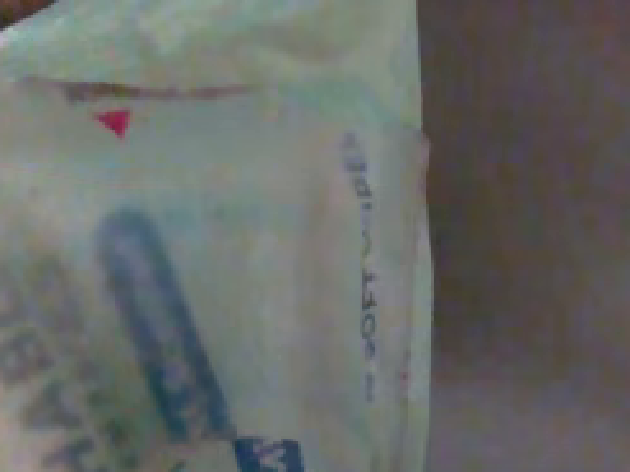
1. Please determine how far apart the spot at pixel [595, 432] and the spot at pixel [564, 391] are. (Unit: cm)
0.9
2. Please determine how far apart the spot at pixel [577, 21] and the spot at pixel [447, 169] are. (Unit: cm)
3.3
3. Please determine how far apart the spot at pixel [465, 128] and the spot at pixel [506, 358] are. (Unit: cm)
3.9
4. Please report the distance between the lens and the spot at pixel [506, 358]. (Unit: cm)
13.8
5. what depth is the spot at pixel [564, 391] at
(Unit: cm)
13.8
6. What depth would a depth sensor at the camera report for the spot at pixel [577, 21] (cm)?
14.1
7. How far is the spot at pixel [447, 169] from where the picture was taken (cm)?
13.9
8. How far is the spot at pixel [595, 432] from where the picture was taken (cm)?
13.8
